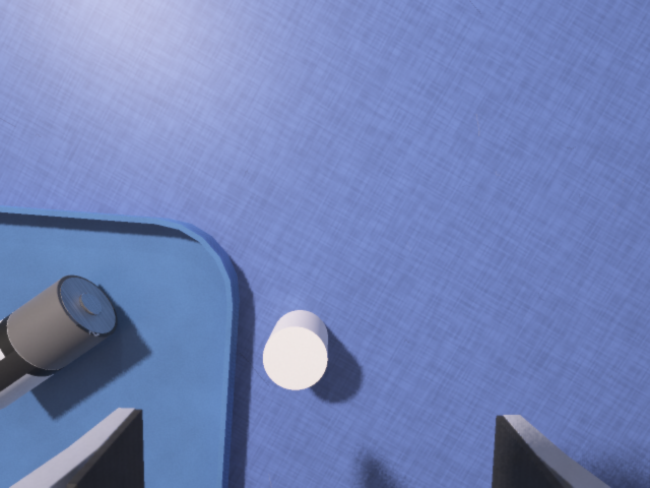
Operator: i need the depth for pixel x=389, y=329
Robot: Roughly 207 millimeters.
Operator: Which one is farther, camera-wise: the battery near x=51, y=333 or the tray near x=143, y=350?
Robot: My answer is the tray.
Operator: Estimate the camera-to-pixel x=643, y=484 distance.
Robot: Estimated at 210 millimeters.
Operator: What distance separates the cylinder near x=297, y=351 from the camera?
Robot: About 177 millimeters from the camera.
